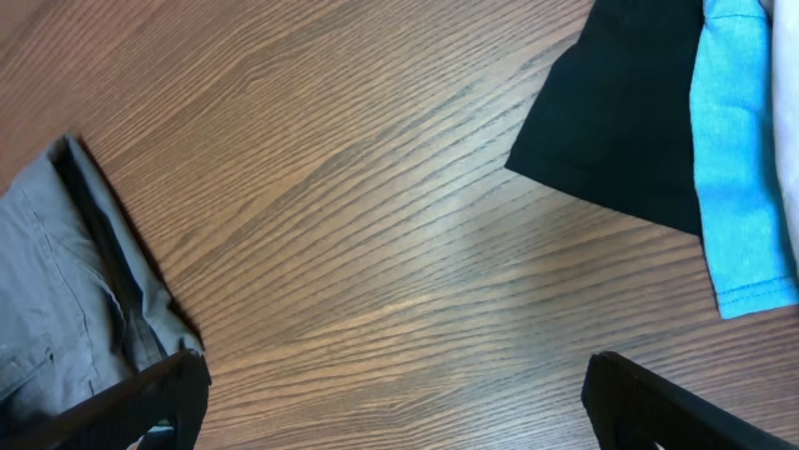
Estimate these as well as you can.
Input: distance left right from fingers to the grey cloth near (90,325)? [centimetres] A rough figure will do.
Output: Left: 31 centimetres.
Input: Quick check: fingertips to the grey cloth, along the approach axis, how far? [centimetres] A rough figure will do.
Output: ~26 centimetres.
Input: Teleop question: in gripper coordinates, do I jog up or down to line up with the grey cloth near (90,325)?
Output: Down.
